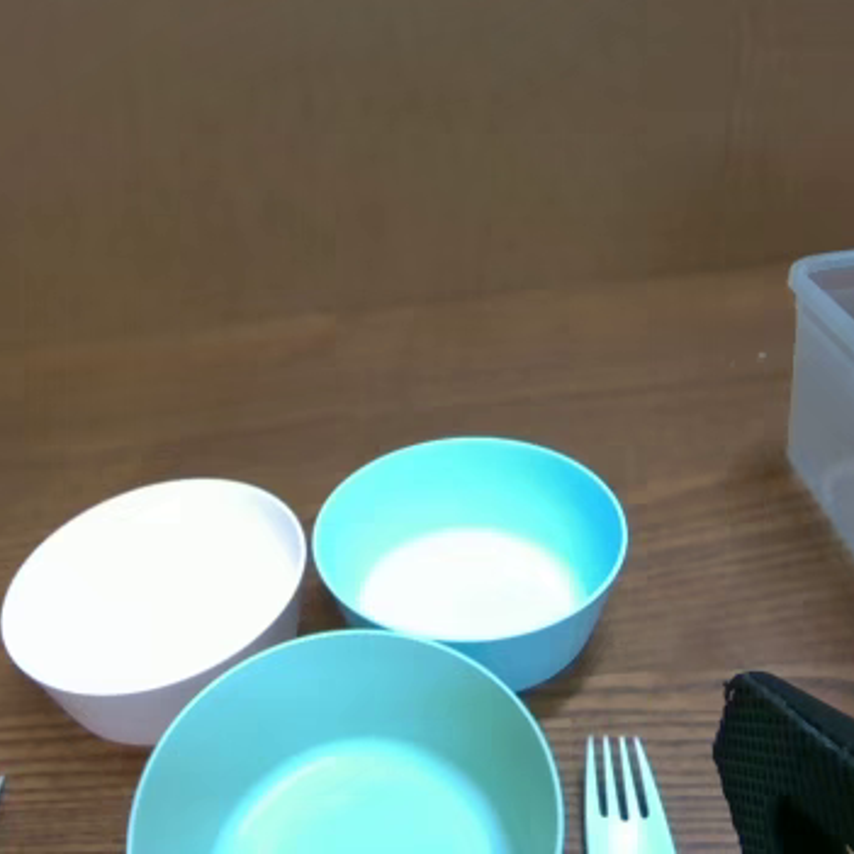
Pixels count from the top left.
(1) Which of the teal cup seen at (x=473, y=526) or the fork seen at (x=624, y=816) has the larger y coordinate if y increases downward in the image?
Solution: The fork.
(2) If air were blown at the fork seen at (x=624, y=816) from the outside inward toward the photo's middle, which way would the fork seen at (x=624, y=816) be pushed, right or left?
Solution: Left.
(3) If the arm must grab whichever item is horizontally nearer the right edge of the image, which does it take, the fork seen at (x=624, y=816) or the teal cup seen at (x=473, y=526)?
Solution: The fork.
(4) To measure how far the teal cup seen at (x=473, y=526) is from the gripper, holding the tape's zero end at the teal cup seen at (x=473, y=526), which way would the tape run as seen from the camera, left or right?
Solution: Left.
